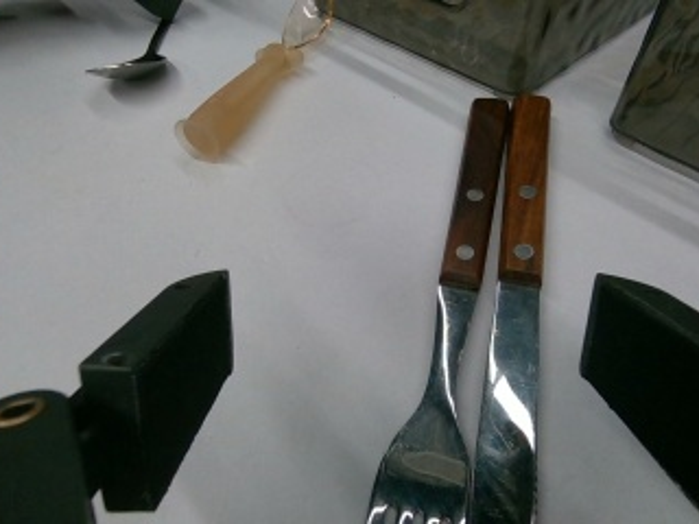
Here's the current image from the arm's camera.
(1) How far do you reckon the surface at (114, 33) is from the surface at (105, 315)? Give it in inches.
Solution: I'd say 8.5 inches.
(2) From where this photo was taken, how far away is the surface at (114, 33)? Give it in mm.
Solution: About 292 millimetres from the camera.
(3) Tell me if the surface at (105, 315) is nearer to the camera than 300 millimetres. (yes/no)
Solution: Yes.
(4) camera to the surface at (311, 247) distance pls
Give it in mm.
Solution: About 169 millimetres.
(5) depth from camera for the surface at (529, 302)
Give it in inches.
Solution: Roughly 5.6 inches.
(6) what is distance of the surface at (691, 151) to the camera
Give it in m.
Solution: About 0.171 metres.
